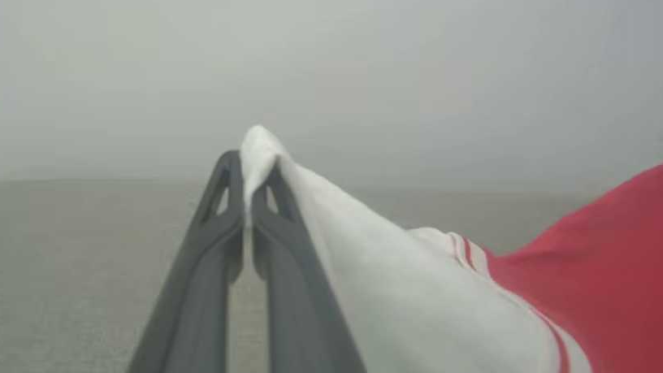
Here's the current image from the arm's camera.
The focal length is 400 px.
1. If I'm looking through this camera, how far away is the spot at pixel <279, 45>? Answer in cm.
55 centimeters.
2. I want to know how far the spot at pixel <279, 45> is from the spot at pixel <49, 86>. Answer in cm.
35 centimeters.
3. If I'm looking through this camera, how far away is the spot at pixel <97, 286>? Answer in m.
0.29 meters.
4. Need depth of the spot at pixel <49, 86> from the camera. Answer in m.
0.52 meters.
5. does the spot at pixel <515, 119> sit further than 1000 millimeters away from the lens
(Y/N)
N.
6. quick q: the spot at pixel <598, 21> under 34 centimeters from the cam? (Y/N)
N.
